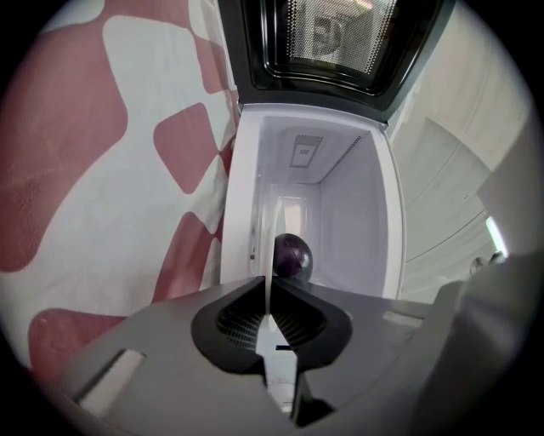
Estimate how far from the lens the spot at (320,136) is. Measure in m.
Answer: 0.215
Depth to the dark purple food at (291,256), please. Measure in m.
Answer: 0.110
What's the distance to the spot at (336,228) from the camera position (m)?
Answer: 0.276
